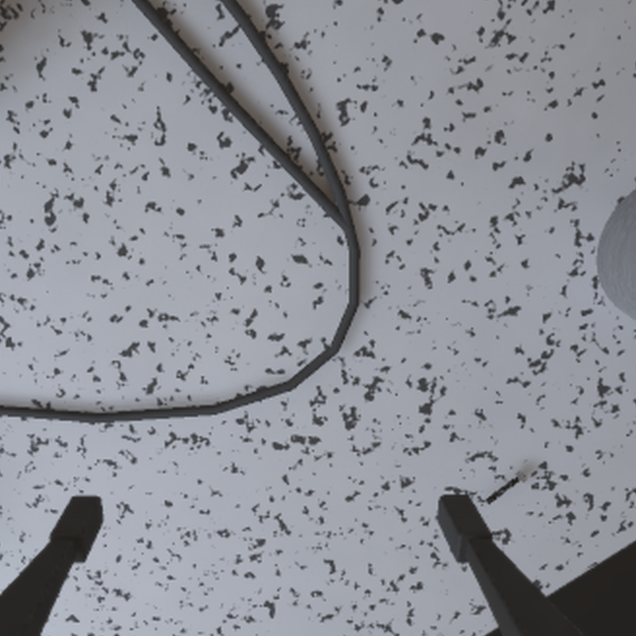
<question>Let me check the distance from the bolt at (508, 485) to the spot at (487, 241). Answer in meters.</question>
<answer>0.098</answer>
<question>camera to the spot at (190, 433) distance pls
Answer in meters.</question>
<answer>0.250</answer>
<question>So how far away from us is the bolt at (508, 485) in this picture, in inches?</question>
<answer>10.0</answer>
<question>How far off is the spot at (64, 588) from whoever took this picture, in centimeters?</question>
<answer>26.2</answer>
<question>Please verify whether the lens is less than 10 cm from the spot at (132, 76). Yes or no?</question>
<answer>No.</answer>
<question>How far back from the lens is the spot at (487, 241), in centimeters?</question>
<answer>24.0</answer>
